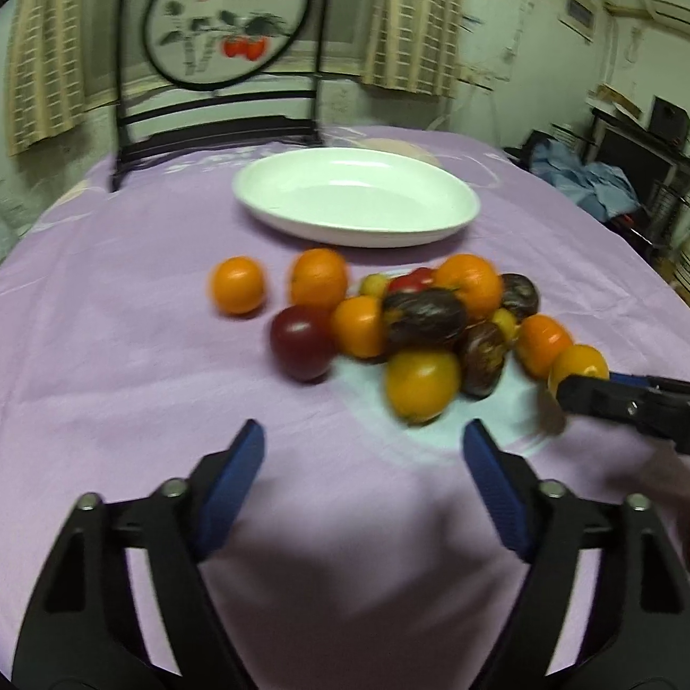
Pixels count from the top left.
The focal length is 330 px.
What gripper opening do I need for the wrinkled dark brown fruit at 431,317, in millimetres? 26 millimetres.
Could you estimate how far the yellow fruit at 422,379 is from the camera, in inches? 5.9 inches.
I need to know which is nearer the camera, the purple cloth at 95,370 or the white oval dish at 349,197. The purple cloth.
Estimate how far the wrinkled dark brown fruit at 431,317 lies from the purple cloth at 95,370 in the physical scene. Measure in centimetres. 20.3 centimetres.
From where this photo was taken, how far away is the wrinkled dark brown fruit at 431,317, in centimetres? 14.3 centimetres.
